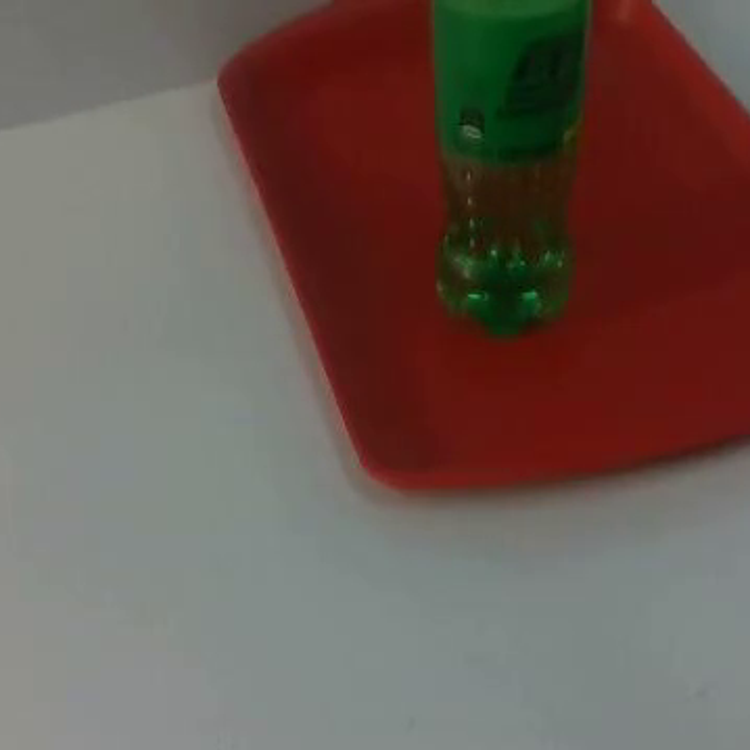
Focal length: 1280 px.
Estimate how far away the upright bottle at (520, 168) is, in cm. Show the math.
Real span ≈ 5.5 cm
Edge pixels: (441, 168), (575, 168)
Span in pixels = 575 - 441 = 134 px
Distance from the camera = focal length · real span / span in pixels = 1280 · 5.5 / 134 = 52.5 cm
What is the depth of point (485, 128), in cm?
50.0
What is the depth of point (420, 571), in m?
0.506
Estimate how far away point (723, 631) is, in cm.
48.1
